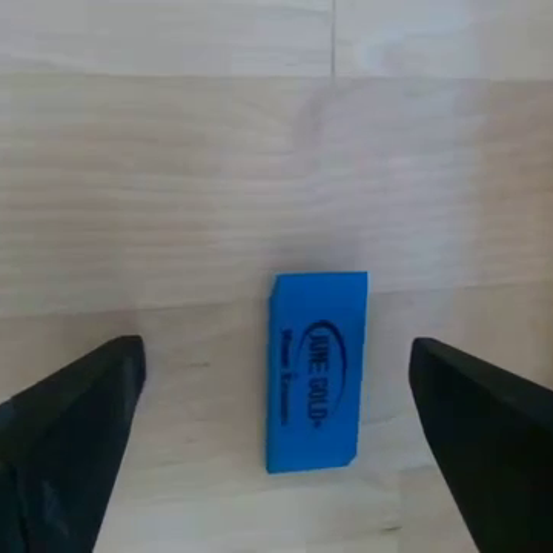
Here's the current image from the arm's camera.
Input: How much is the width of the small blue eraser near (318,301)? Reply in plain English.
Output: The estimated width of the small blue eraser near (318,301) is 2.1cm.
